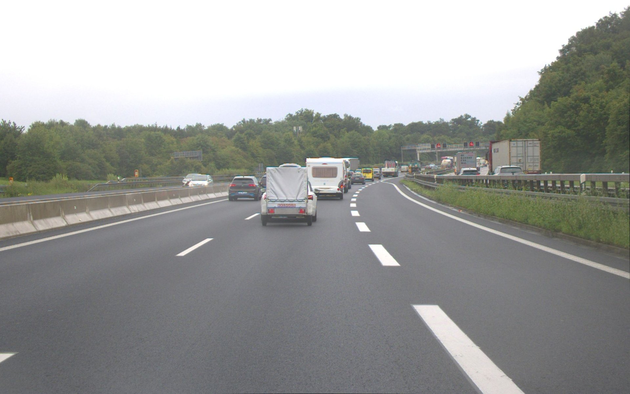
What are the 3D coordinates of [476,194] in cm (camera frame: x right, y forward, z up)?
(752, 5163, -5)

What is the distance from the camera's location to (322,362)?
30.6ft

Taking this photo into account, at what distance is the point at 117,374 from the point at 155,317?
3388mm

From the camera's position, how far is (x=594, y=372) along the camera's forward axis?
889cm

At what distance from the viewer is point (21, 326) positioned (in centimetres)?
1142

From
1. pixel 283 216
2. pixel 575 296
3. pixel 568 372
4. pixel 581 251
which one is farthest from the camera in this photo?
pixel 283 216

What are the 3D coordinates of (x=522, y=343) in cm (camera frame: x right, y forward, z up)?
(197, 1055, -140)

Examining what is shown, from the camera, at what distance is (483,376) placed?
28.3 ft

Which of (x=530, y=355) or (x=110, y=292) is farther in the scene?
(x=110, y=292)

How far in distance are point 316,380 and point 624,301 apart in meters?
6.68

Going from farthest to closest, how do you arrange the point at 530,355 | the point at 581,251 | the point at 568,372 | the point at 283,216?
the point at 283,216, the point at 581,251, the point at 530,355, the point at 568,372

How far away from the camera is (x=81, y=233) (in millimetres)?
29337

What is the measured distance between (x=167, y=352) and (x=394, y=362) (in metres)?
2.02

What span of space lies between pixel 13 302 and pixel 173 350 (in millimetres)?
4400

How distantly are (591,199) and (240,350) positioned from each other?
61.6ft

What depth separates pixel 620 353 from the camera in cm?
988

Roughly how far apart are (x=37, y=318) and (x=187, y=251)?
35.5 ft

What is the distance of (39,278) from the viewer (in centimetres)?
1682

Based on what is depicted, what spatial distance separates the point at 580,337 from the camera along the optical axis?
1091 cm

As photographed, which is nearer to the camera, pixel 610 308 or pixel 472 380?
pixel 472 380

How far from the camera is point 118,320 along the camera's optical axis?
12.1 m

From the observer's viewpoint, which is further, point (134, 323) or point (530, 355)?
point (134, 323)

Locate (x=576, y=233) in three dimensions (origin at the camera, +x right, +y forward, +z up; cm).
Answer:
(664, 2837, -101)
